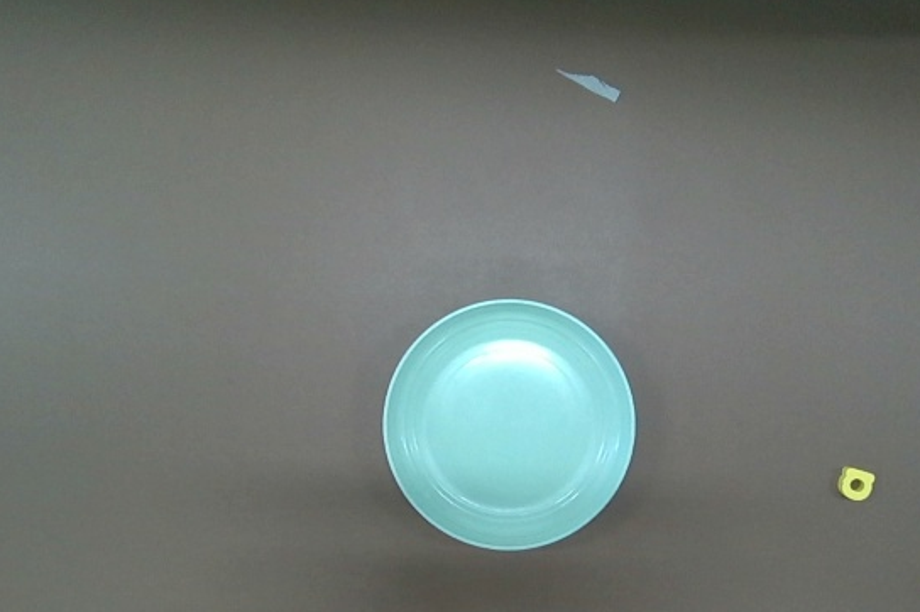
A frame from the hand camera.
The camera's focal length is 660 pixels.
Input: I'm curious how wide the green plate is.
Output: 19.7 centimeters
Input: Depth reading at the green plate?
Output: That's 53.4 centimeters.
